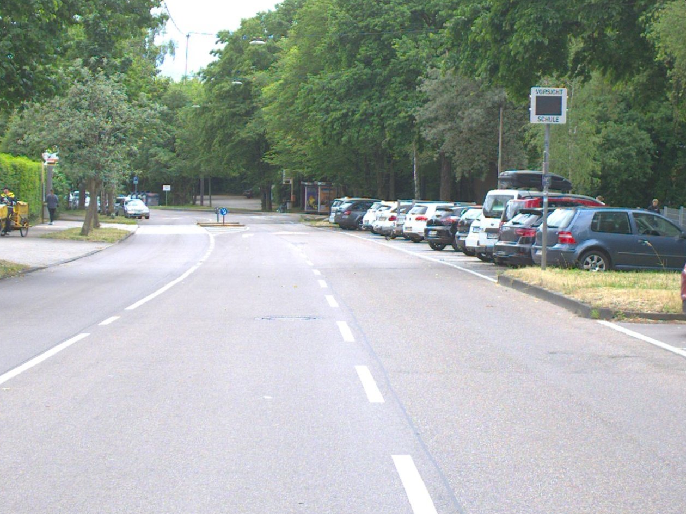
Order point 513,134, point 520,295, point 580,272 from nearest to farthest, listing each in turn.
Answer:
1. point 520,295
2. point 580,272
3. point 513,134

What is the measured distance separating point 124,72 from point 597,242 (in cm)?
3900

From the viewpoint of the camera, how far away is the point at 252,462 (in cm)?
1088

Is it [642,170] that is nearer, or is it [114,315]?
[114,315]

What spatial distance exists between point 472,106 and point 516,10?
123 feet

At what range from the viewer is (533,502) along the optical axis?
9.58 meters

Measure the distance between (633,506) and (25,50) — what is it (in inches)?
1014

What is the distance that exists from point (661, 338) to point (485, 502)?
37.8 ft

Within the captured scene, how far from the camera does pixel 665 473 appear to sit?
10.6 metres

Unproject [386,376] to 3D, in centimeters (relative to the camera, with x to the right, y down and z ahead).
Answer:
(38, 103, 1618)

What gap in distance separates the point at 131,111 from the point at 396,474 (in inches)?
2213

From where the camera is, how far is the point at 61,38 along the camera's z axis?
34800mm

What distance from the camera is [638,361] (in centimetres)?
1781

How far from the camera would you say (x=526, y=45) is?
38.1 metres

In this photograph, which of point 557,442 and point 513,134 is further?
point 513,134

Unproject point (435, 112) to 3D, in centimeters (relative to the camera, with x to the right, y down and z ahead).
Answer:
(389, -606, 7848)

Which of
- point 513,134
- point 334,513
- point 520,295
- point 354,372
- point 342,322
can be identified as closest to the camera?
point 334,513

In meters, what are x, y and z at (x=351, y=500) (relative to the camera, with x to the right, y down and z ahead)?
(0.05, 1.23, 9.55)

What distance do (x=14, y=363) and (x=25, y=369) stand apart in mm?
565

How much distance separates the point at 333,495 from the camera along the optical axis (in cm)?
975

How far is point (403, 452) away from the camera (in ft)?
37.7

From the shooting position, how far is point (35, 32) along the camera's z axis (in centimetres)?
3397

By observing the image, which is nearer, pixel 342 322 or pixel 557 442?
pixel 557 442
